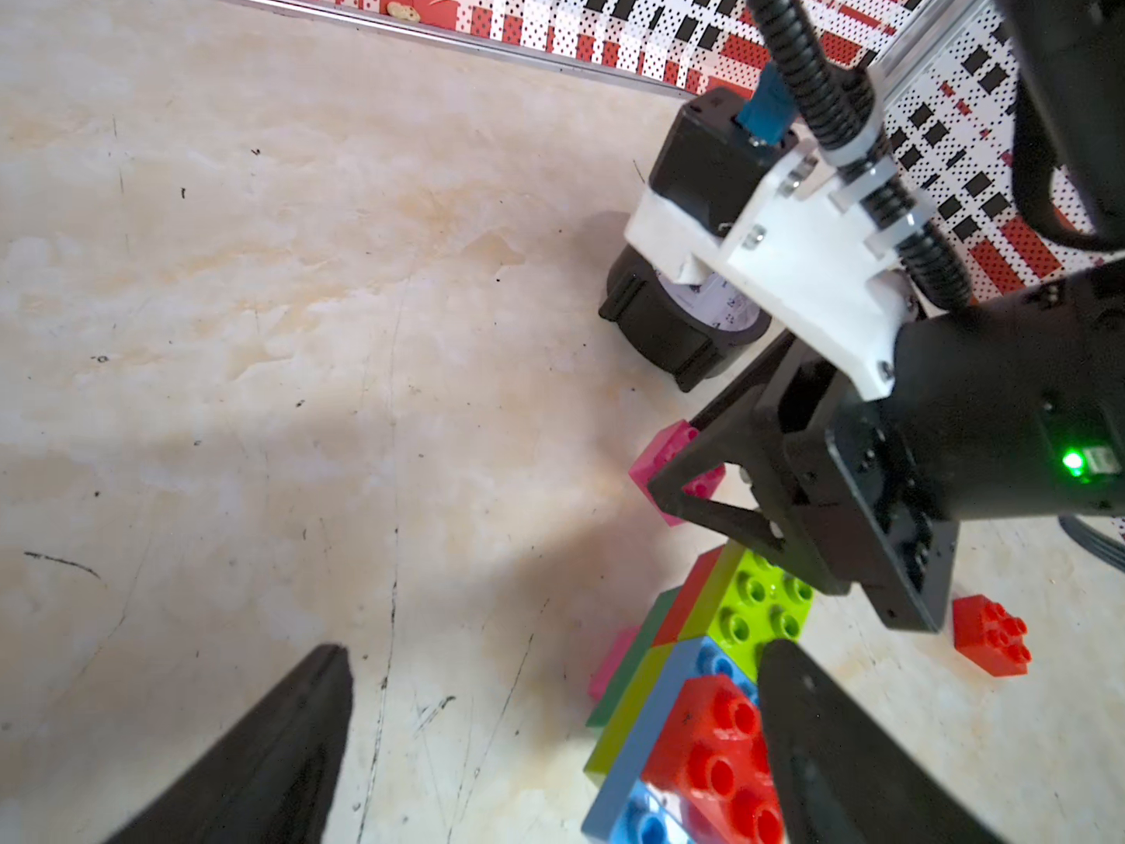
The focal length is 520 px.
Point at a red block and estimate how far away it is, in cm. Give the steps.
Location: (987, 632)
Endpoints: (973, 661), (1006, 613)
Apparent span = sqrt((1006 - 973)^2 + (661 - 613)^2) = 58 px
True span ≈ 3.6 cm
Distance from the camera = focal length * true span / apparent span = 520 * 3.6 / 58 = 32.3 cm
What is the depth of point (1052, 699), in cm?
33.2
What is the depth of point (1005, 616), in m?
0.317
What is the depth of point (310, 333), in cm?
25.9
